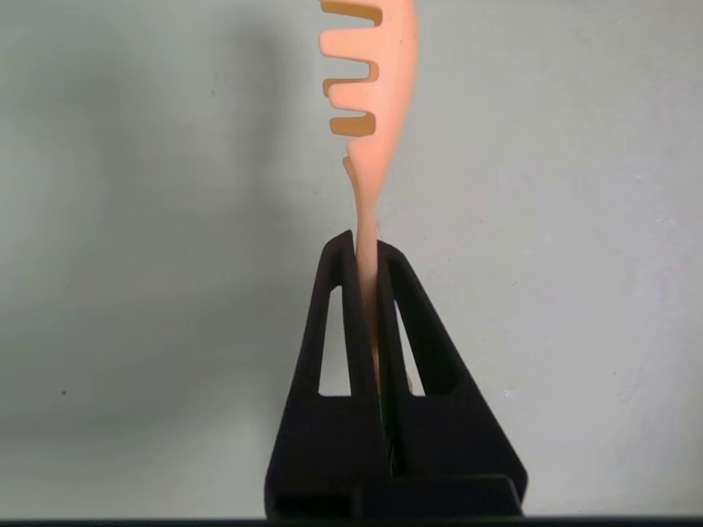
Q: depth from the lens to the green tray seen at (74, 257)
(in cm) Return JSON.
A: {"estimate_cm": 17.3}
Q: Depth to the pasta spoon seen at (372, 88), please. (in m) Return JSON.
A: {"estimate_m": 0.124}
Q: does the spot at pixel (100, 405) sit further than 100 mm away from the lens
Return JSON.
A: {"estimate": true}
